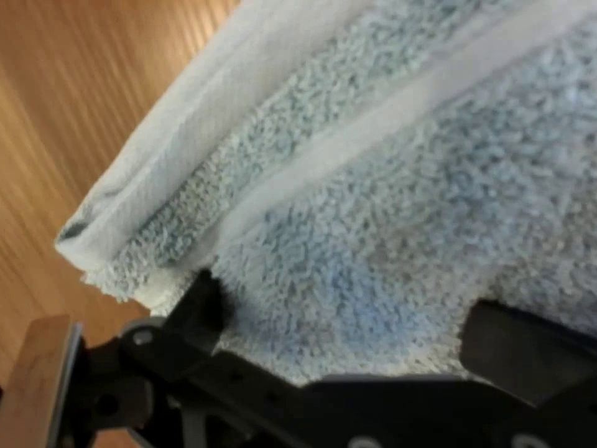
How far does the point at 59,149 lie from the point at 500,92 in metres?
0.129

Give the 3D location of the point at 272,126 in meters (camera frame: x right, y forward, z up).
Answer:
(-0.007, 0.120, 0.026)

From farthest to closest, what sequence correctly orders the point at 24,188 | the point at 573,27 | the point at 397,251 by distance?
the point at 24,188
the point at 397,251
the point at 573,27

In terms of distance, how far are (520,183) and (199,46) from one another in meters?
0.089

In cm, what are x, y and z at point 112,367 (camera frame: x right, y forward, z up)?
(-4.0, 9.6, -3.1)

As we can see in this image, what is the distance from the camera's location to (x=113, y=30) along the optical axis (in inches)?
4.75

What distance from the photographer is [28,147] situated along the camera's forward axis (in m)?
0.144

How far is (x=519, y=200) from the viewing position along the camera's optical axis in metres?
0.115

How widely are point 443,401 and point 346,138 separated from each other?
6.5cm

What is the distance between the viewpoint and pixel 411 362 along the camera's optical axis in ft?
0.454

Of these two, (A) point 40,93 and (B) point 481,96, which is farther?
(A) point 40,93

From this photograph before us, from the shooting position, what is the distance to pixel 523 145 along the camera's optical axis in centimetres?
11.1

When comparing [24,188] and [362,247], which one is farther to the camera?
[24,188]

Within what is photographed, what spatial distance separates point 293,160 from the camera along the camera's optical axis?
123 mm

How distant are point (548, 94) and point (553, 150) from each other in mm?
13

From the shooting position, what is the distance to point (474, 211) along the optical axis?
118 mm

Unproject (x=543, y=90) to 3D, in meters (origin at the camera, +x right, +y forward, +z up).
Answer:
(0.055, 0.107, 0.030)

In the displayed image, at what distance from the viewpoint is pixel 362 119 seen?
11.6 centimetres

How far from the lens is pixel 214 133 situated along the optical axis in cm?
12.3

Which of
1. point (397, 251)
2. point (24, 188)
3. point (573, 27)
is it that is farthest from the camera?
point (24, 188)

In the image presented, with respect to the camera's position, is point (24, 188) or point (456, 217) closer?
point (456, 217)

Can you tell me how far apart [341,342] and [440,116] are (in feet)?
0.227

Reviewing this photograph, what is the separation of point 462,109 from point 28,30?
0.118 meters
